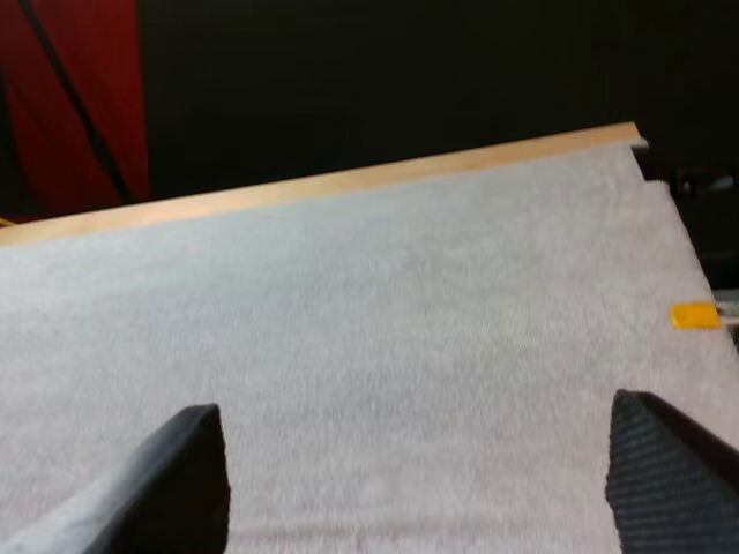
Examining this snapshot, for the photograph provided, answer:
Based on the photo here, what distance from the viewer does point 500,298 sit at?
648 mm

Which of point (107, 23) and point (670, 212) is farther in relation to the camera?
point (107, 23)

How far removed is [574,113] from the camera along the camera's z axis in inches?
50.25

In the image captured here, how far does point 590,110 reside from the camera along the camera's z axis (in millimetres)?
1269

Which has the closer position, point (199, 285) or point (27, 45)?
point (199, 285)

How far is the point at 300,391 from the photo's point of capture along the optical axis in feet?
2.00

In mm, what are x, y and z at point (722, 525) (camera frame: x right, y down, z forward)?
(40, 27, 82)

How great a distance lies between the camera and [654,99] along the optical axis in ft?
4.09

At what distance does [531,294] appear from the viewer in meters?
0.64

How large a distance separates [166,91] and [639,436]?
1419mm

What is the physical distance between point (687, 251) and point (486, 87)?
0.71 metres

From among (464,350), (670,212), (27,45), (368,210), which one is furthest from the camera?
(27,45)

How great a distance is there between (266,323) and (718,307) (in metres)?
0.41

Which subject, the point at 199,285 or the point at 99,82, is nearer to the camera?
the point at 199,285

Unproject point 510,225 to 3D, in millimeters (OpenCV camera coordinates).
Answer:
(138, -65, 730)

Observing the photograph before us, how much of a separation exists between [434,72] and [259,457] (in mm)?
903

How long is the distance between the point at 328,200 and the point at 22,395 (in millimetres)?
389

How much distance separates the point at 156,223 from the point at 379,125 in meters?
0.57

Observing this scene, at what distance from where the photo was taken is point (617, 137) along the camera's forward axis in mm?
816

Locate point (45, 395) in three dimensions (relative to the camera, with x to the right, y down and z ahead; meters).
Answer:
(-0.321, 0.104, 0.687)

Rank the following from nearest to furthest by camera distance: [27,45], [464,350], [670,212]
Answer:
[464,350] → [670,212] → [27,45]

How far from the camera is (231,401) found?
62.2cm

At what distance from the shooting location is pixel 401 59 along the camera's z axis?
126.9 cm
